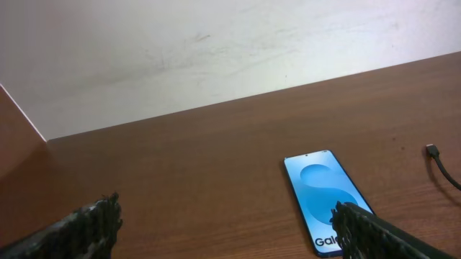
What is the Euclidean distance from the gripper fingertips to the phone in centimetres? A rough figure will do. 24 centimeters
